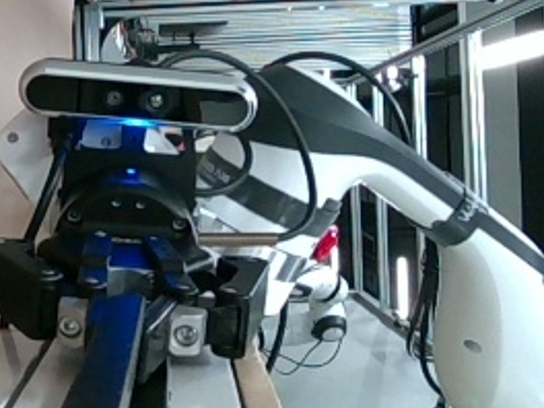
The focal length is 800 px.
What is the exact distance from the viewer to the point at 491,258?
56.7 centimetres

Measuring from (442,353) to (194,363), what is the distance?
31.0cm

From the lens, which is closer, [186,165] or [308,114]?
[186,165]

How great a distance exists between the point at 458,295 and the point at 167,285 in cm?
32.4

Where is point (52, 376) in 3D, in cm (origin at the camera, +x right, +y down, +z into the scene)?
(-8.3, 6.5, 29.7)

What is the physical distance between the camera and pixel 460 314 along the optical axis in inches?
22.60

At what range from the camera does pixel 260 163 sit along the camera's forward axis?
517 millimetres

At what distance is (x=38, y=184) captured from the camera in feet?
1.381

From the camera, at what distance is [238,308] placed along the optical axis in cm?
32.1

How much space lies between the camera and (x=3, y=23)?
2.664 ft

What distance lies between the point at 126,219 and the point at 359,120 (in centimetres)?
26.1

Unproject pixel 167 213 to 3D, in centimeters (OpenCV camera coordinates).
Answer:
(-4.3, 0.4, 32.3)

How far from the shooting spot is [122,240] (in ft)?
1.020

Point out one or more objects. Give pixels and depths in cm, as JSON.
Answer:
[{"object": "handle", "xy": [114, 357], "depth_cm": 18.0}]

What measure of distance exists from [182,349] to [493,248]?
1.025 ft

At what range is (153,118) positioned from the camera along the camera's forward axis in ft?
1.107
